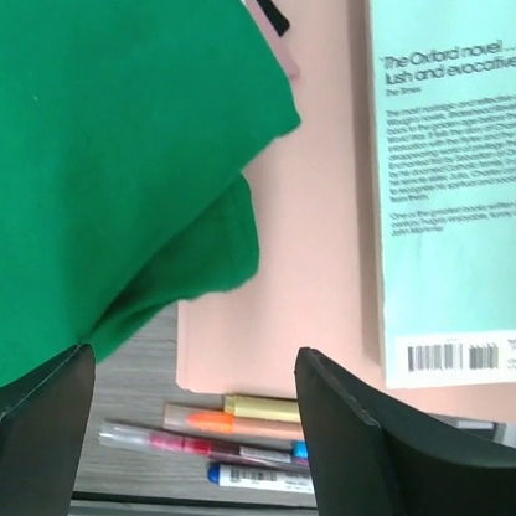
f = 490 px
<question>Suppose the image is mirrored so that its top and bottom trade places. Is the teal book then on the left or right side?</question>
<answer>right</answer>
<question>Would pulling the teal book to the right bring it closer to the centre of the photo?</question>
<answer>no</answer>
